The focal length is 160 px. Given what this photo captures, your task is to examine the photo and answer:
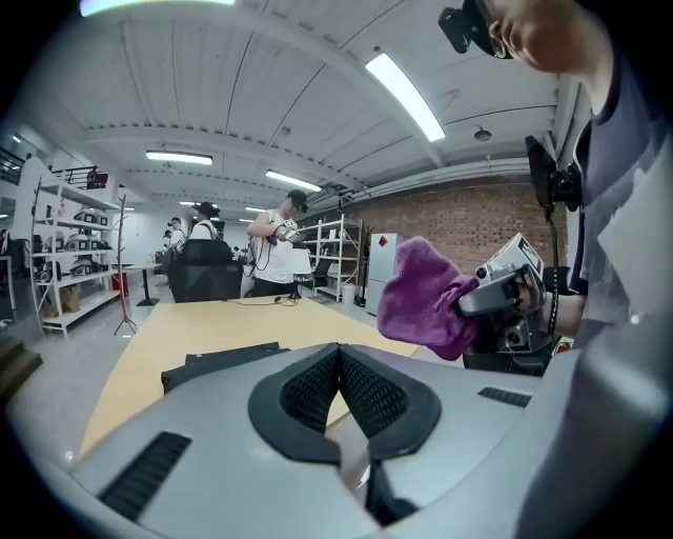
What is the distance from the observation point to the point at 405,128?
1.697 metres

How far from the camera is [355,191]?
374.3 cm

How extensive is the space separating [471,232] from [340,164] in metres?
2.771

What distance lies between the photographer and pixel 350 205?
4.212m

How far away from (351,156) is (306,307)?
2885 mm

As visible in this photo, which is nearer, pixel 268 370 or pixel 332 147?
pixel 268 370

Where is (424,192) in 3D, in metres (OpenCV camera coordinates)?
(1.717, -1.487, 2.720)

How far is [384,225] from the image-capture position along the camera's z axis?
3.430 metres

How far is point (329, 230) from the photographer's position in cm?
437.7

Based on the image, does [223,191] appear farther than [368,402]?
Yes

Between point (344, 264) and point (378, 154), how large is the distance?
8.735ft

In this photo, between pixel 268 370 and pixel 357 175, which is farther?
pixel 357 175

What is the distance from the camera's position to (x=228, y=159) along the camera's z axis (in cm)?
253.0

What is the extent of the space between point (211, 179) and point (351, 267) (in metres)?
4.403

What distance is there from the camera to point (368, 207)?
147.98 inches

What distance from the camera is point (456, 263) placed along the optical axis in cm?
232.3

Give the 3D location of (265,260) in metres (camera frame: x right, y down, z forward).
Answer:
(-0.578, -0.059, 1.225)
